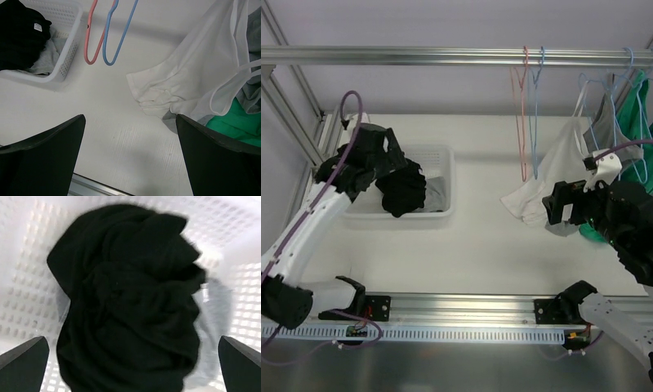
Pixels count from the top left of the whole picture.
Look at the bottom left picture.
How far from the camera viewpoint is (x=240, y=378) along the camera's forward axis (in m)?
0.119

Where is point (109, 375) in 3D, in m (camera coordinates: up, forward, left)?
(-0.065, 0.234, 0.017)

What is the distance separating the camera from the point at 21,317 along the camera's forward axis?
36.1 cm

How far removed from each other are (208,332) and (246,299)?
6.2cm

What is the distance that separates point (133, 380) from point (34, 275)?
0.202m

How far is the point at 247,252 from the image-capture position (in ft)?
1.224

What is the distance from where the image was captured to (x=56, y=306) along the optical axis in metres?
0.370

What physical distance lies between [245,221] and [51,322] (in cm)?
26.2

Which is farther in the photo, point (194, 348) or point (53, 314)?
point (53, 314)

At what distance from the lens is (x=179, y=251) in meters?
0.266

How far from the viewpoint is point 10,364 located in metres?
0.106

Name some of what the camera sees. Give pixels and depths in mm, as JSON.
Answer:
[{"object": "basket", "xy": [254, 274], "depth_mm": 360}, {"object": "black garment", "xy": [127, 311], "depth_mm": 229}]

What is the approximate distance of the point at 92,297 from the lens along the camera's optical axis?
24.4cm

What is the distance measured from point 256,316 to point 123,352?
0.190 meters

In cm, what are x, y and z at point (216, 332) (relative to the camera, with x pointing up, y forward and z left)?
(-4.9, 36.5, -10.8)

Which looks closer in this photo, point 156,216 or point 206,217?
point 156,216

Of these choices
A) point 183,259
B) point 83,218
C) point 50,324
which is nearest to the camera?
point 183,259

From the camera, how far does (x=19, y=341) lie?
1.178ft
